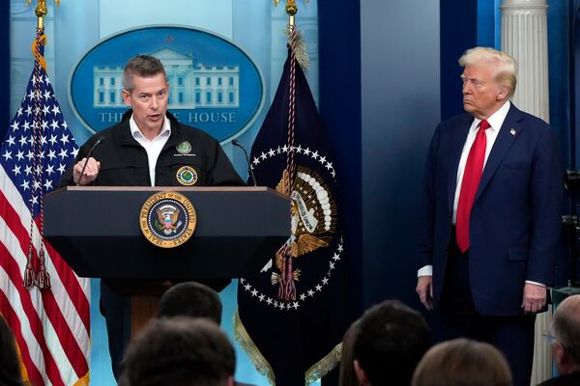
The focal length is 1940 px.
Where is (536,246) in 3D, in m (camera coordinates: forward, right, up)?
(7.41, 0.94, -0.20)

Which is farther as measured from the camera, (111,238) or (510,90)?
(510,90)

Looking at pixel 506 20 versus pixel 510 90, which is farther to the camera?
pixel 506 20

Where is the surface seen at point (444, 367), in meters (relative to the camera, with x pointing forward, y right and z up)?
(3.48, 0.28, -0.31)

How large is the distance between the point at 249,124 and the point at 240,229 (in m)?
3.98

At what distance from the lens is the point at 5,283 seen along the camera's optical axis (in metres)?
9.16

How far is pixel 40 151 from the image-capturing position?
936 centimetres

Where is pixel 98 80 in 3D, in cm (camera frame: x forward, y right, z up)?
(983, -97, 57)

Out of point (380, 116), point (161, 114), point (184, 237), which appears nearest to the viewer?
point (184, 237)

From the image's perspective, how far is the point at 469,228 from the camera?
7.55 m

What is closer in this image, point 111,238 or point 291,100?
point 111,238

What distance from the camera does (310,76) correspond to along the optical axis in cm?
998

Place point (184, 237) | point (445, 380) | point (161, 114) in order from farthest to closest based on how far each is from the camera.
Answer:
1. point (161, 114)
2. point (184, 237)
3. point (445, 380)

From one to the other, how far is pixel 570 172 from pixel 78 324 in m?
2.50

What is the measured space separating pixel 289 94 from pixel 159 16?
0.85 meters

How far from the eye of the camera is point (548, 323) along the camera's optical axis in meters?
9.52

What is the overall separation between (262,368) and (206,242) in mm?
3613

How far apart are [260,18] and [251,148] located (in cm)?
76

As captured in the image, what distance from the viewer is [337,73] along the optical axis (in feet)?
31.5

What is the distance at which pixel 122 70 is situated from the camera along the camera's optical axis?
9.87 m

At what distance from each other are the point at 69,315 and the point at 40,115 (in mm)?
980

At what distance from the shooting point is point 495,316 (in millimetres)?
7484

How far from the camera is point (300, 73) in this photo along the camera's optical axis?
969cm
